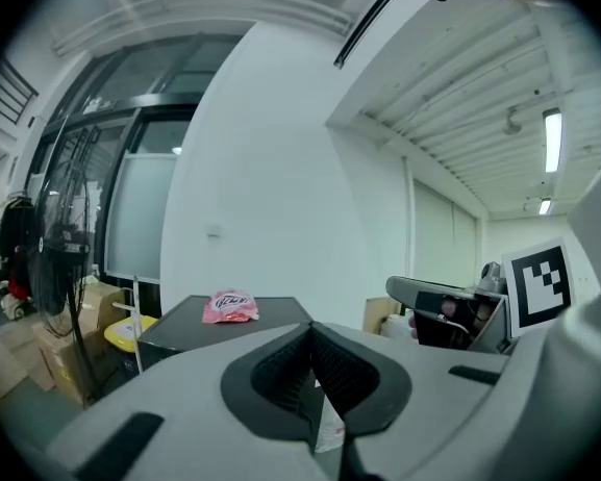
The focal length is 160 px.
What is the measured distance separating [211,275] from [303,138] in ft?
4.354

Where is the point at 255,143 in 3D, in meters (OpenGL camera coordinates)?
(-0.360, 0.782, -1.128)

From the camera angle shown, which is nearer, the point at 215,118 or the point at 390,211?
the point at 215,118

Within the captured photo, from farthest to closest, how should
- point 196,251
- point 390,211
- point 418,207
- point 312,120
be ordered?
point 418,207 > point 390,211 > point 312,120 > point 196,251

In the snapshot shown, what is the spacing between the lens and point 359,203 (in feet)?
4.566

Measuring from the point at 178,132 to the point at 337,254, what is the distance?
2084 mm

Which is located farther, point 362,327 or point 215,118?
point 362,327

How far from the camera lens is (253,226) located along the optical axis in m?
1.104

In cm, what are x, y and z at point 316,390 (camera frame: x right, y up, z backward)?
(3.2, -32.9, -26.1)

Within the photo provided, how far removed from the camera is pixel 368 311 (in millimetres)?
1371

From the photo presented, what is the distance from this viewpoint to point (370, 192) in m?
1.442

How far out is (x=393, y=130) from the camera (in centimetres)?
149.1

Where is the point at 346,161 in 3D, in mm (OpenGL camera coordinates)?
(430, 748, -1371)

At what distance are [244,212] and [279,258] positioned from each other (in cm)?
42.1

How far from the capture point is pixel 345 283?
4.289 ft

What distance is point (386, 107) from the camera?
1227mm

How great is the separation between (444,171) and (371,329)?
2605 millimetres

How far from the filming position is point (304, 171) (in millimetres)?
1239

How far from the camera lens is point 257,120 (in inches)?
44.69

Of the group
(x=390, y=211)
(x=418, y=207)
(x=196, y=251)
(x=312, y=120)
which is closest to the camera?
(x=196, y=251)

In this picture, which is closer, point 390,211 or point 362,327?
point 362,327

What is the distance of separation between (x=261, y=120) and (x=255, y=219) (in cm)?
87.7

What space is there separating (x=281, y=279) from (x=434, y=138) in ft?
8.113
